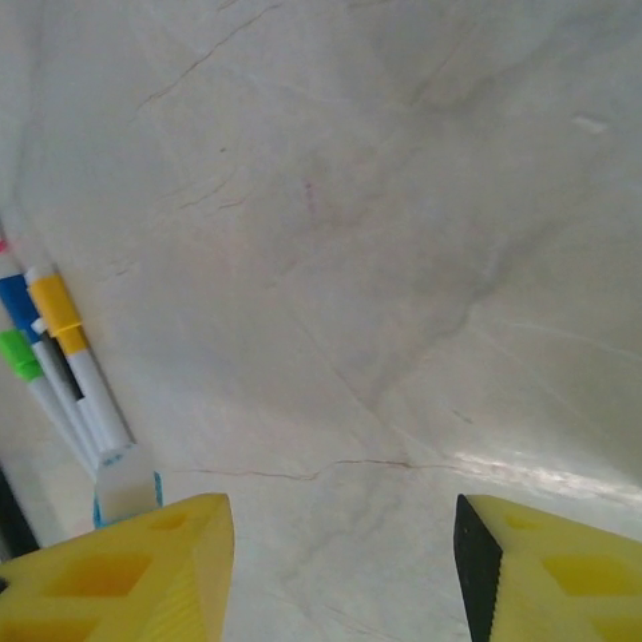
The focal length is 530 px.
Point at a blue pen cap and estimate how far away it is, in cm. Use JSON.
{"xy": [11, 288], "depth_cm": 24.8}
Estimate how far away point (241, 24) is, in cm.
12.2
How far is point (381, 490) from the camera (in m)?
0.139
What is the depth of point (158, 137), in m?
0.155
